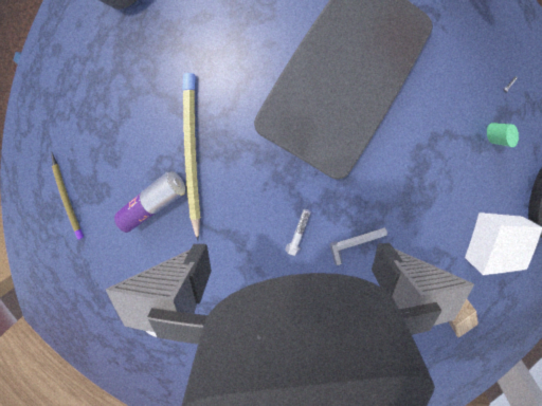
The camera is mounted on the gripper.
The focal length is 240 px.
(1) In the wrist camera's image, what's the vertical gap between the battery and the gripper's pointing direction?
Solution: up 12 mm
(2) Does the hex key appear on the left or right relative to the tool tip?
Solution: right
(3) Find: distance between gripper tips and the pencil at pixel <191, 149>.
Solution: 105 mm
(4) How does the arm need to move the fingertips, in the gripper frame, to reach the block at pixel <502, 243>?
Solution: right 181 mm, down 9 mm, forward 12 mm
